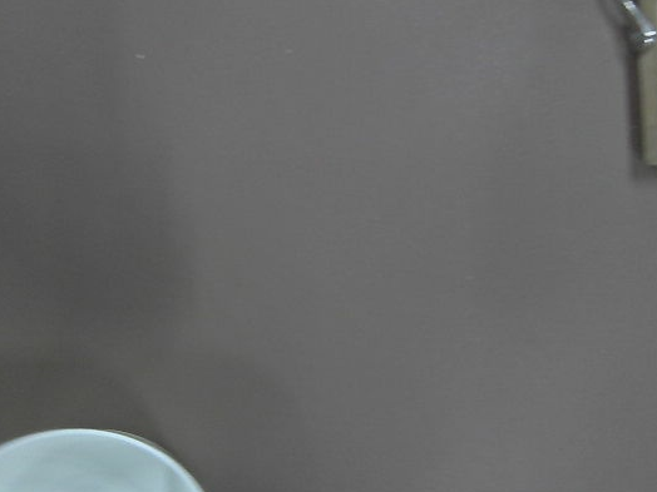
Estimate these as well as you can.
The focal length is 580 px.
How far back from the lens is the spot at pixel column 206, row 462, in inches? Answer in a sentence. The range from the camera to the spot at pixel column 206, row 462 is 10.5in.
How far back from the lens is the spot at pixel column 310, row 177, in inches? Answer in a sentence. The range from the camera to the spot at pixel column 310, row 177 is 11.1in.
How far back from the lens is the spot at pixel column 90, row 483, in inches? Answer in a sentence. The range from the camera to the spot at pixel column 90, row 483 is 10.0in.
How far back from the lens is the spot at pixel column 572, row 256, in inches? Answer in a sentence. The range from the camera to the spot at pixel column 572, row 256 is 11.8in.
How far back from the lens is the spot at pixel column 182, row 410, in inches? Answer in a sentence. The range from the camera to the spot at pixel column 182, row 410 is 10.5in.
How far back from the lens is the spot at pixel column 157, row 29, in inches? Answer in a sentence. The range from the camera to the spot at pixel column 157, row 29 is 10.8in.
